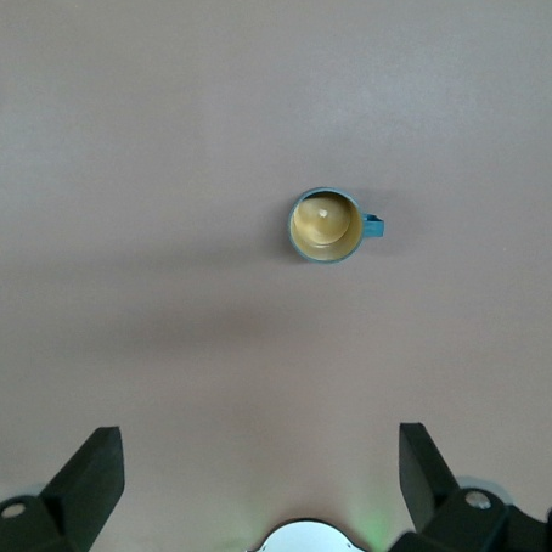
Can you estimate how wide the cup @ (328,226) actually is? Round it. 9 cm
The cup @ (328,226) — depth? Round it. 60 cm
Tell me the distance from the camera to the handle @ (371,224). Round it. 56 cm
